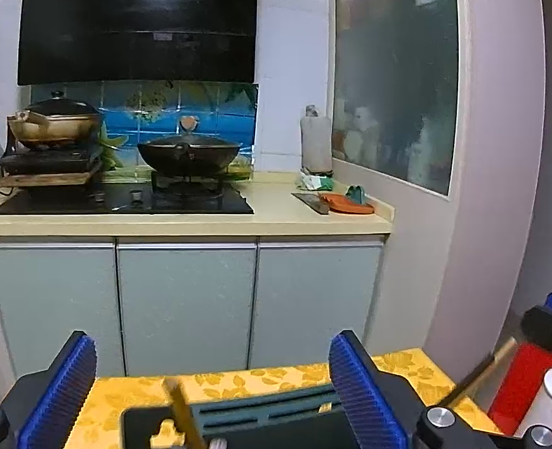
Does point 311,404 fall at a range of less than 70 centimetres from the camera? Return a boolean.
true
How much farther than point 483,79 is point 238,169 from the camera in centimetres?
74.0 centimetres
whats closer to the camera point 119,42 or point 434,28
point 434,28
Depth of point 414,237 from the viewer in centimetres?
99.3 centimetres
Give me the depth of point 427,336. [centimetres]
91.8 centimetres
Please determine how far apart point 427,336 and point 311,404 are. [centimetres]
73.9 centimetres
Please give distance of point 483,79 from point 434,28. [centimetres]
19.4 centimetres
